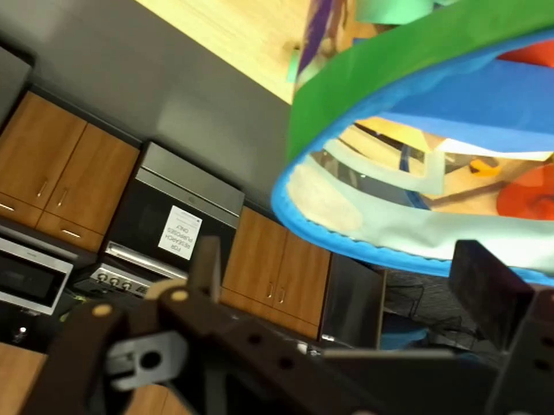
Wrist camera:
(1) depth from camera for the surface at column 162, row 204
[meters] Round it.
Solution: 2.5 m
(2) Is the camera closer to the surface at column 6, row 155 than to the surface at column 139, row 30?
Solution: no
(3) What's the camera's distance to the surface at column 178, row 219 (meters)? Round it.
Solution: 2.5 m
(4) Taking 1 m as the threshold, is the surface at column 260, row 316 beyond it from the camera?
Solution: yes
(5) What's the camera depth reading for the surface at column 342, row 371 (meters)? Round it.
Solution: 0.1 m
(6) What's the distance between the surface at column 428, row 394 and the surface at column 6, row 155 (meters)? Round it.
Solution: 2.5 m
(7) Q: distance between the surface at column 162, row 204 and the surface at column 139, row 30 (meters)? Round it.
Solution: 1.0 m
